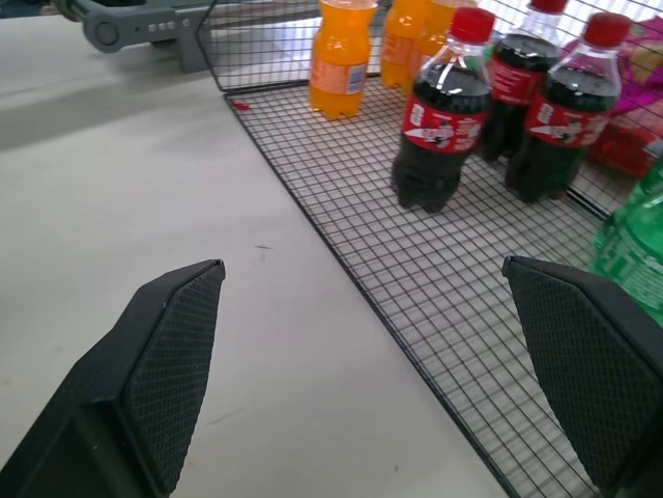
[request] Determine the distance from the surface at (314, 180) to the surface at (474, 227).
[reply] 15.1cm.
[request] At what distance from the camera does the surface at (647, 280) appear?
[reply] 21.5cm.
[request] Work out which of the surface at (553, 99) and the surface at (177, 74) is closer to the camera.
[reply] The surface at (553, 99).
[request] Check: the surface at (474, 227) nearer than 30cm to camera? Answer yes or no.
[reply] No.
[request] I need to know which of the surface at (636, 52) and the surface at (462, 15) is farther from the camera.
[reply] The surface at (636, 52).
